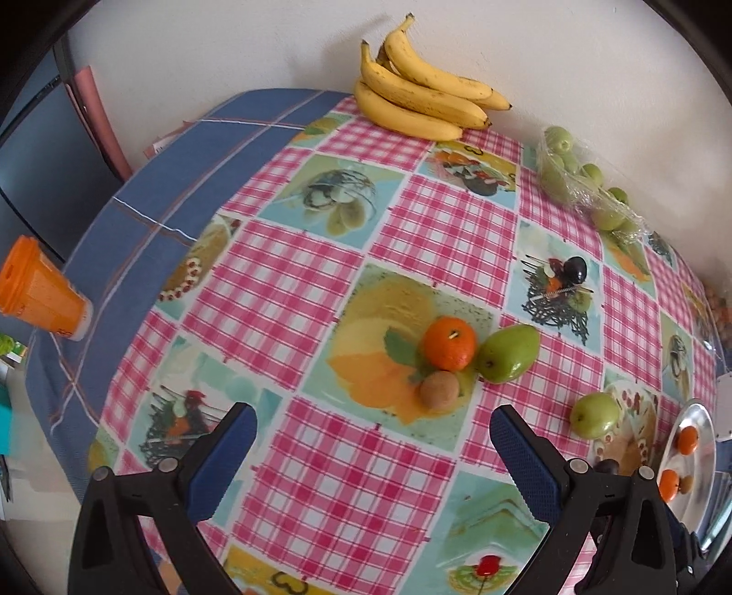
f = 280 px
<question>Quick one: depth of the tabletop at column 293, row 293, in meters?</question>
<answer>~0.222 meters</answer>
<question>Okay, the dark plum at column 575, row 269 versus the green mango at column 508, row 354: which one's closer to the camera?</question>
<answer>the green mango</answer>
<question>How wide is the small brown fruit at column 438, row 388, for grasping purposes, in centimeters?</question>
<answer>~2.7 centimeters</answer>
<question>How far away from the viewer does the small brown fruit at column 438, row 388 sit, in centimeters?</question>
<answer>~17.7 centimeters</answer>
